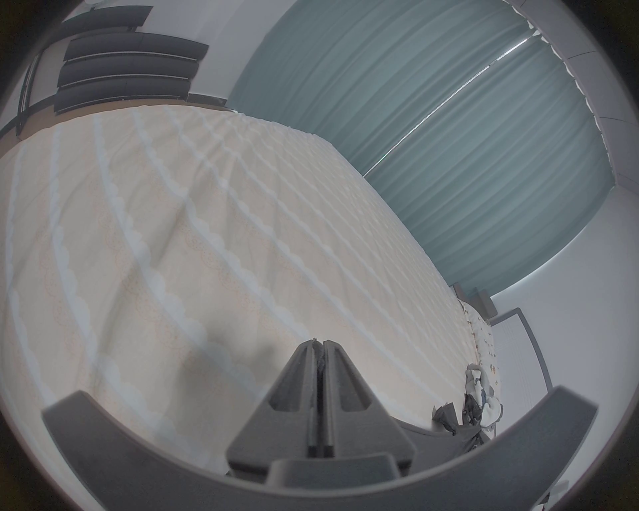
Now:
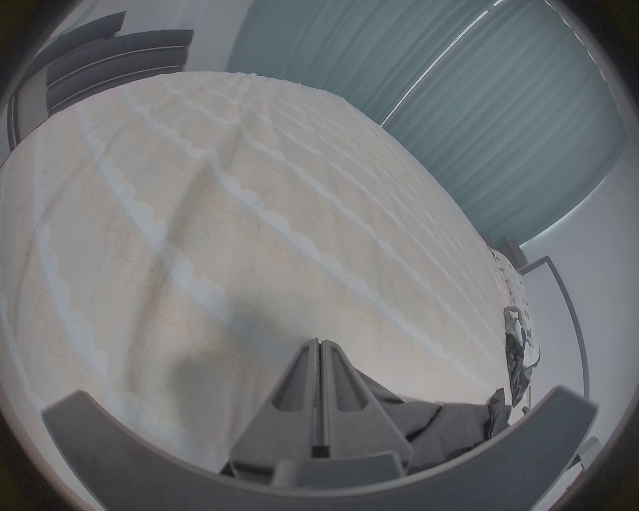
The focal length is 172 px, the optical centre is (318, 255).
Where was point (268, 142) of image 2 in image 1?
[212, 220]
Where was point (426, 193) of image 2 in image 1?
[393, 258]
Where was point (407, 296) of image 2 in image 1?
hidden
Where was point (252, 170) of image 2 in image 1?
[182, 265]
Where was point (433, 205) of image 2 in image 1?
[397, 271]
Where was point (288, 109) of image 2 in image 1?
[257, 165]
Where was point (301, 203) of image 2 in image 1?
[225, 306]
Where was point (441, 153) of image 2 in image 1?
[420, 206]
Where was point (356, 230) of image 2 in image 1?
[283, 332]
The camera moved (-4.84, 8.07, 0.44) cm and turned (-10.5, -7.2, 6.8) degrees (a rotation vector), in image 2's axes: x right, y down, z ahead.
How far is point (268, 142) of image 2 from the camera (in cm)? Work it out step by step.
In image 1: (212, 220)
Lens distortion: too large to triangulate
Depth: about 19.1 cm
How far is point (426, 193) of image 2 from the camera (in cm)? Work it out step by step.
In image 1: (393, 258)
Lens distortion: too large to triangulate
Depth: about 47.7 cm
